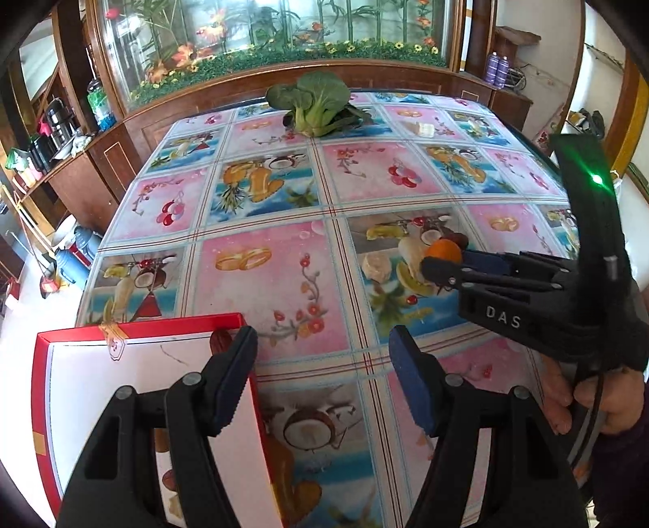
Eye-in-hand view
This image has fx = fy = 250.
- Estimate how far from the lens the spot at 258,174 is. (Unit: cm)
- approx. 28.9 centimetres
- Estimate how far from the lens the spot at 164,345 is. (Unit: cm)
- approx. 16.1 centimetres
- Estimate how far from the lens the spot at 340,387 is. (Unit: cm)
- approx. 15.3 centimetres
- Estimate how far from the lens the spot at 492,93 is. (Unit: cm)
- approx. 87.2 centimetres
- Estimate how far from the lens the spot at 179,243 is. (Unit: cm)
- approx. 23.2 centimetres
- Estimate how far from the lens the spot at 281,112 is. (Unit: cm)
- approx. 40.5 centimetres
